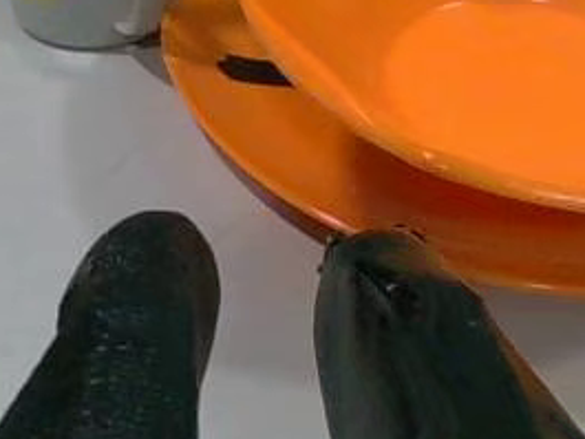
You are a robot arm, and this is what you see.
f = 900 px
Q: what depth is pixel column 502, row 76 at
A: Seen from the camera, pixel column 502, row 76 lies at a depth of 32.4 cm.
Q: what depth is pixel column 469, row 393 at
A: Seen from the camera, pixel column 469, row 393 lies at a depth of 6.8 cm.
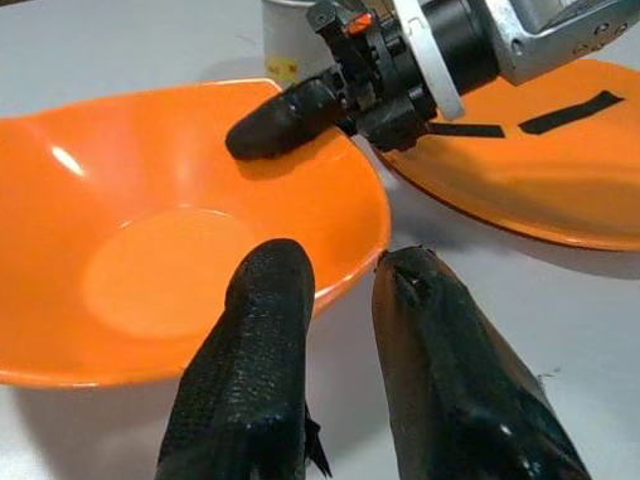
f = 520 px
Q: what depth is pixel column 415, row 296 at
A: Seen from the camera, pixel column 415, row 296 lies at a depth of 7.7 cm.
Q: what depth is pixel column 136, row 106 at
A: Seen from the camera, pixel column 136, row 106 lies at a depth of 27.1 cm.
